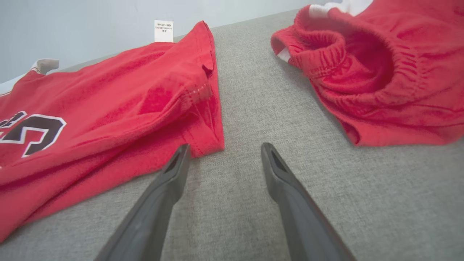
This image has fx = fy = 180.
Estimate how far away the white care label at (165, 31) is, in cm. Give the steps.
Actual size ≈ 2.7 cm
Edges: (154, 31), (173, 31)
Apparent size = 173 - 154 = 19 px
Distance = focal length · actual size / apparent size = 180 · 2.7 / 19 = 25.6 cm
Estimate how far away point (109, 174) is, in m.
0.121
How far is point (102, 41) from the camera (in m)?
0.422
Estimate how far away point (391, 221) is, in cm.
8.3
